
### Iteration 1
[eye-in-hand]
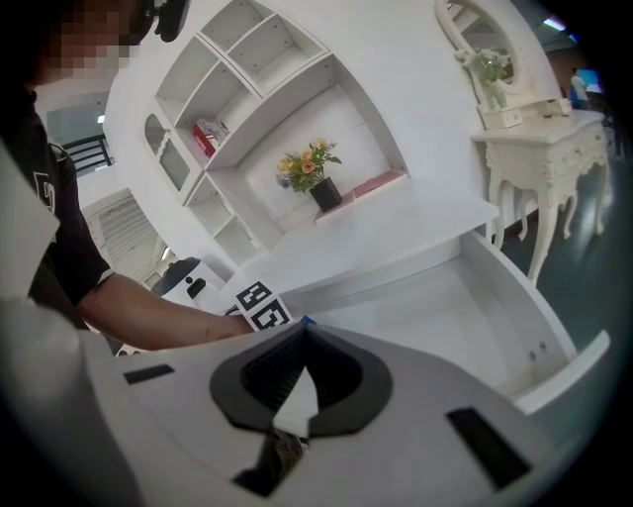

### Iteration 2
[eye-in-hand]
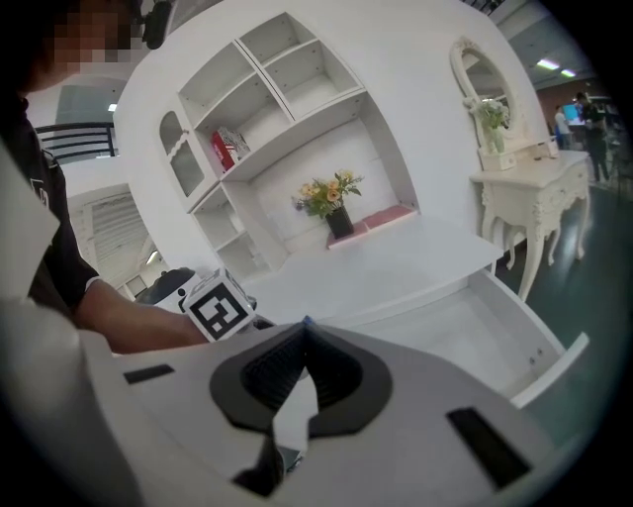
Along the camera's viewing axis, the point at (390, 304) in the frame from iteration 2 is 263 millimetres out.
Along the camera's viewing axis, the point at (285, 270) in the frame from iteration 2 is 707 millimetres out.
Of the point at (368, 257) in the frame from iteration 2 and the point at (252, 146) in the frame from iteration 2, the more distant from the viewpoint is the point at (252, 146) in the frame from iteration 2.
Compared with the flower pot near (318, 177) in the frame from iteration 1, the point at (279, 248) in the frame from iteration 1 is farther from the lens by 165 millimetres.
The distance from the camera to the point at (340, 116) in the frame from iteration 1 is 541 millimetres.
